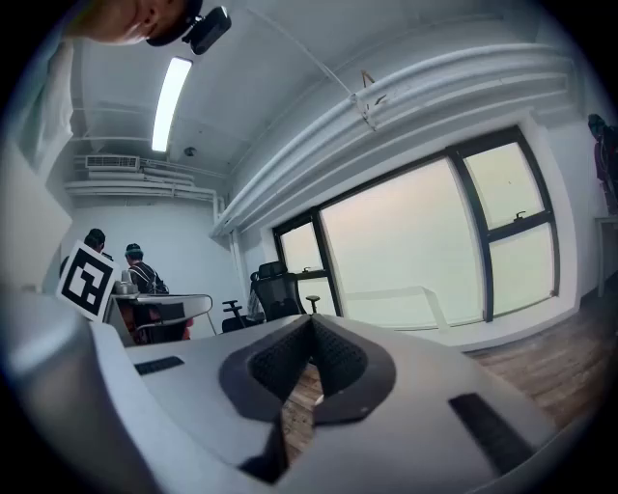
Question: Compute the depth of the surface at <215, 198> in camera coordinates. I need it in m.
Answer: 2.594 meters

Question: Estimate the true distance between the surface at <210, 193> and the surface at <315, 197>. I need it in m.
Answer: 2.322 meters

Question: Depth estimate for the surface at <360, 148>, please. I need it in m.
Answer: 1.240 meters

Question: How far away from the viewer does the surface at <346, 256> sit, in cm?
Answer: 184.8 centimeters

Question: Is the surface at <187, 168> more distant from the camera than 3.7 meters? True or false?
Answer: false

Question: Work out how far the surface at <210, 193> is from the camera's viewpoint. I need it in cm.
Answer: 255.9 centimeters

